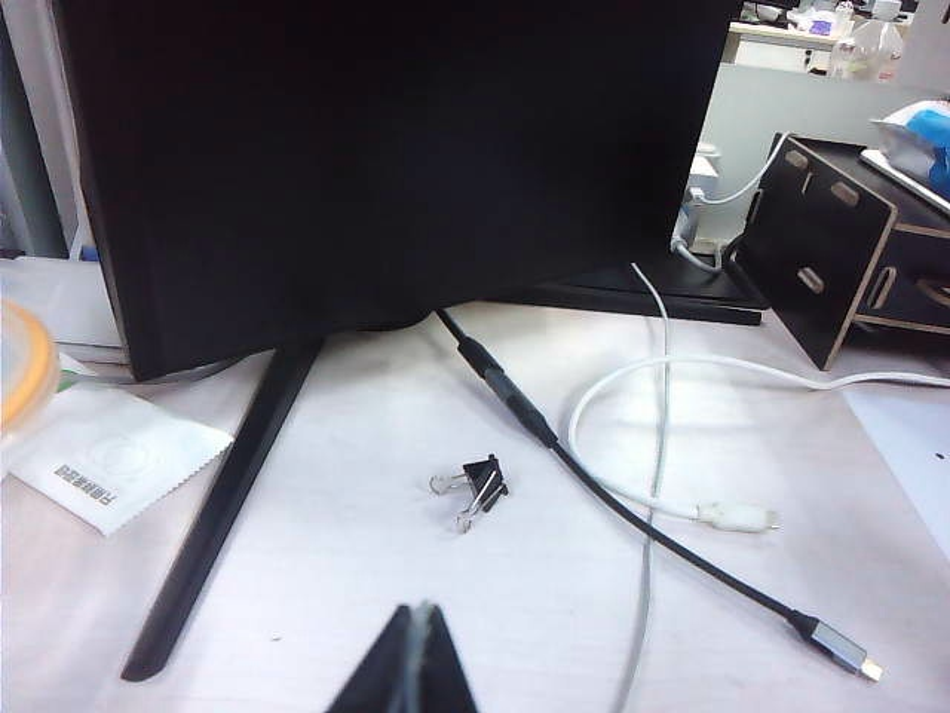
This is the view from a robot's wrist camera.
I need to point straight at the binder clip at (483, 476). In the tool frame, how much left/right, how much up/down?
right: 0.5 centimeters and down: 11.8 centimeters
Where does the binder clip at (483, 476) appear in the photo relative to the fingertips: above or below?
above
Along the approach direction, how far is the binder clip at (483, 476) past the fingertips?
approx. 18.0 centimeters
